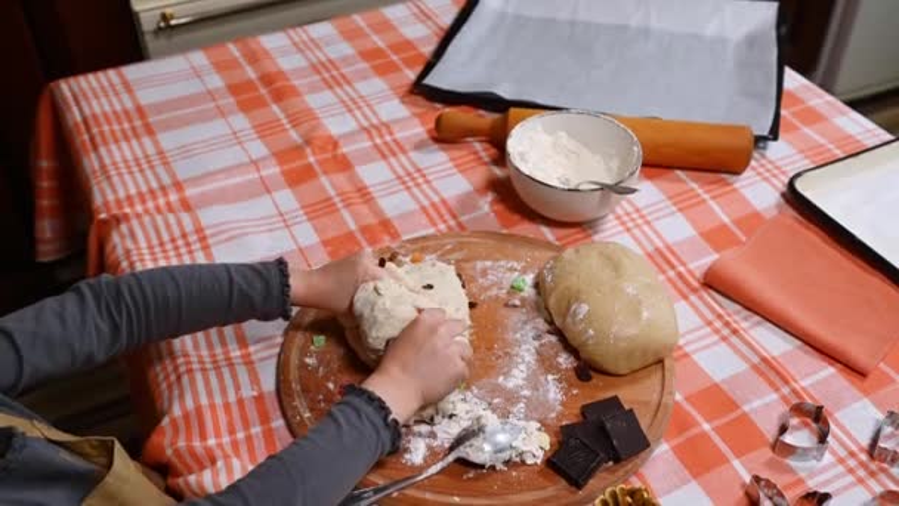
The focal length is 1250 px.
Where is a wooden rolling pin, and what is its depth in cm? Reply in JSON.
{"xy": [648, 132], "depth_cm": 139.8}
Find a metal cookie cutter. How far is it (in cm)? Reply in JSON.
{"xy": [803, 450], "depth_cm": 111.4}
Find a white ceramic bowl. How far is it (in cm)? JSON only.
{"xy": [593, 141], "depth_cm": 138.2}
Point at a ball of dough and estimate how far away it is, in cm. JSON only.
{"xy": [609, 307], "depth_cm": 118.0}
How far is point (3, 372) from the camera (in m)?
1.112
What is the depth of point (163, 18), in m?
1.824
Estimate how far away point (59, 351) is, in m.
1.138
